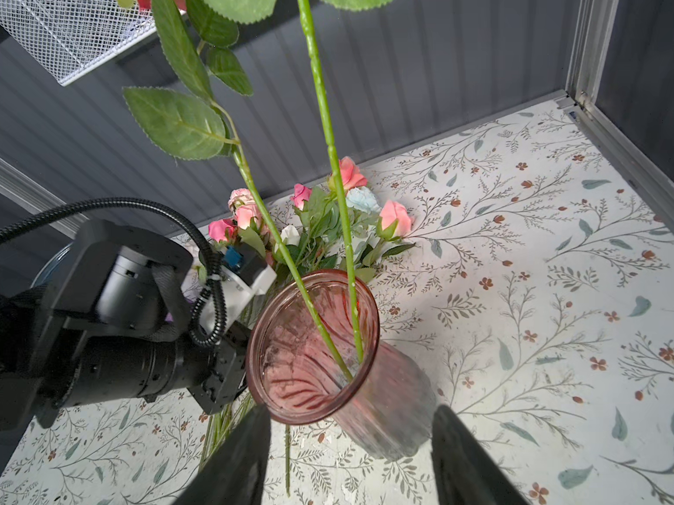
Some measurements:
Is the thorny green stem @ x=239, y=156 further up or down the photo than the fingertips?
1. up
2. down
1. up

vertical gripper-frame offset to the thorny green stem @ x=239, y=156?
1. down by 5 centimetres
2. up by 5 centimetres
2. up by 5 centimetres

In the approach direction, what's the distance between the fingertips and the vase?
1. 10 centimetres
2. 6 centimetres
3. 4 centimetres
1. 10 centimetres

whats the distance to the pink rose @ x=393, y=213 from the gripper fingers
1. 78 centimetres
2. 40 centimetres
2. 40 centimetres

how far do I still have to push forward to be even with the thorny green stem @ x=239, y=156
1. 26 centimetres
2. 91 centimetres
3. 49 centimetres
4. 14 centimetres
4. 14 centimetres

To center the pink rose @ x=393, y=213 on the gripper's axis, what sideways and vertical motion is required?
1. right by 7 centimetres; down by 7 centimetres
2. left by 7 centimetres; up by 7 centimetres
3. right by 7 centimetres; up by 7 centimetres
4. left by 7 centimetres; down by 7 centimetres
1. right by 7 centimetres; down by 7 centimetres

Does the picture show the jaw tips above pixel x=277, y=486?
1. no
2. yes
2. yes

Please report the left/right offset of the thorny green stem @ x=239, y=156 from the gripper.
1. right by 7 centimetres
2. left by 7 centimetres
2. left by 7 centimetres

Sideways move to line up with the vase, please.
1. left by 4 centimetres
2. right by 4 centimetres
1. left by 4 centimetres

